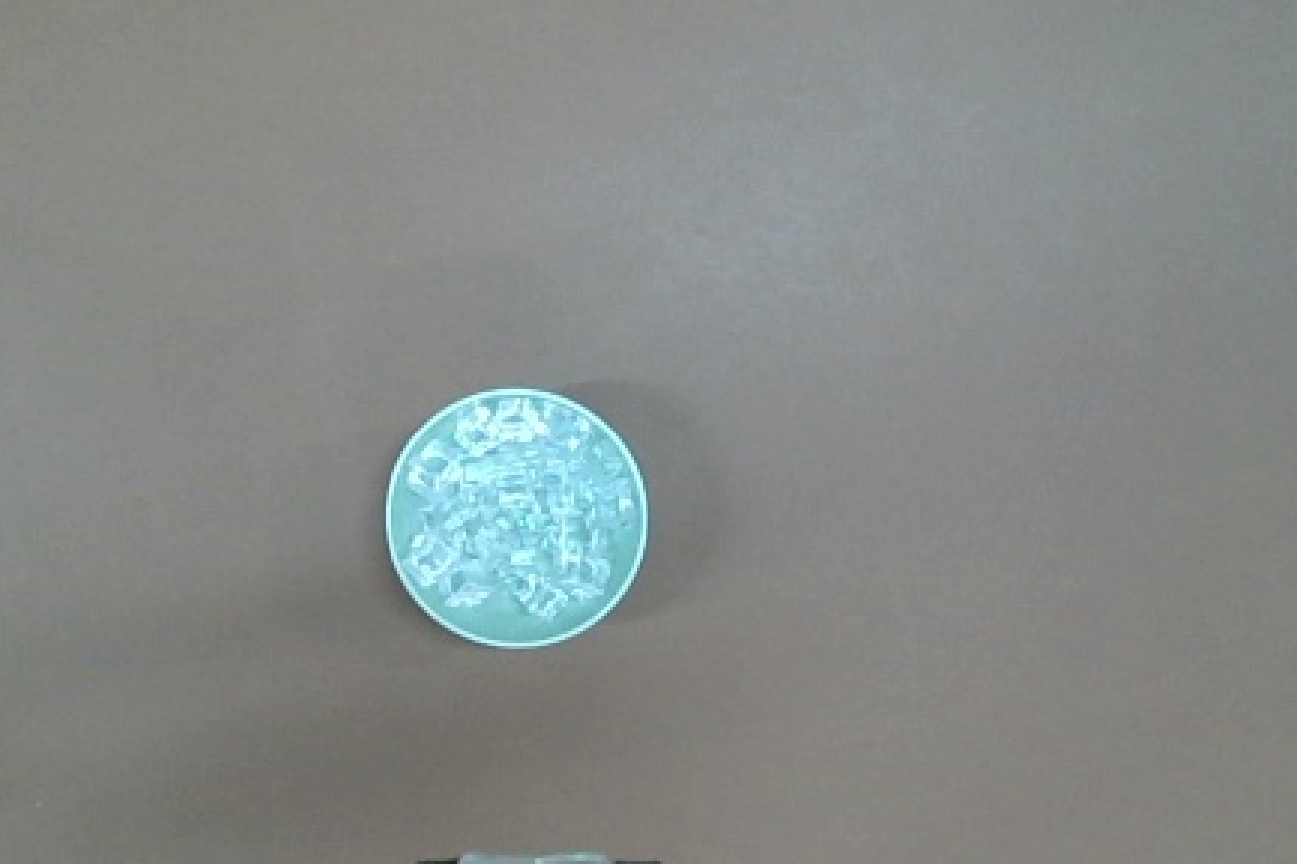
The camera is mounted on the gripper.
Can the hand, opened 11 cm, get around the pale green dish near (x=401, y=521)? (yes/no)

no

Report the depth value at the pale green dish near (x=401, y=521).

0.600 m

